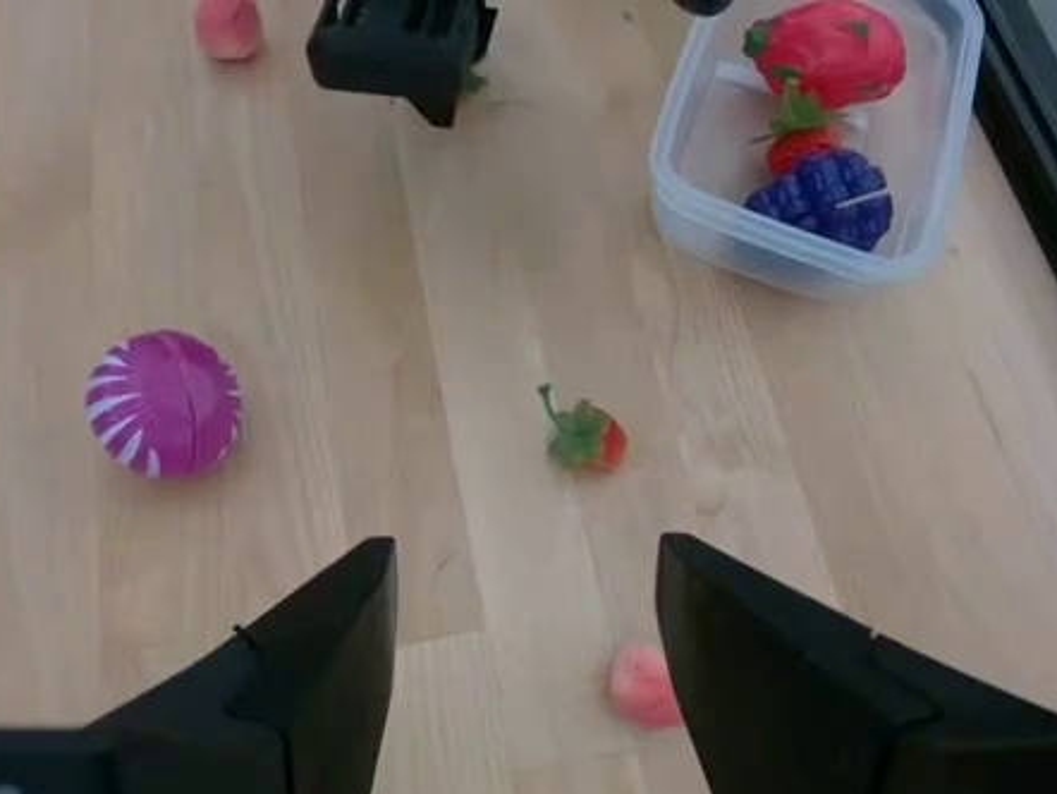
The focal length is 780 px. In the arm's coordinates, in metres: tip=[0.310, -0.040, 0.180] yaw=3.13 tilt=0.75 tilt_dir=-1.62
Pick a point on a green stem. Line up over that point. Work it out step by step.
Green stem: pixel (584, 436)
Where the gripper would land: (459, 681)
Error right in the image ≈ 0.048 m
Error up in the image ≈ 0.093 m
Image right, in the arm's axes = (cos(yaw), sin(yaw)) = (cos(3.13), sin(3.13)) = (-1.000, 0.012)
Image up, in the arm's axes = (-sin(yaw), cos(yaw)) = (-0.012, -1.000)
Move = error right × image right + error up × image up = 0.048 × (-1.000, 0.012) + 0.093 × (-0.012, -1.000) = (-0.049, -0.092) m
Goal = tip + move = (0.310, -0.040) + (-0.049, -0.092) = (0.261, -0.132) m
Length of the move = √((-0.049)² + (-0.092)²) = 0.104 m
Lined up before the move (within 0.02 m)? 0.104 ≥ 0.02, so no
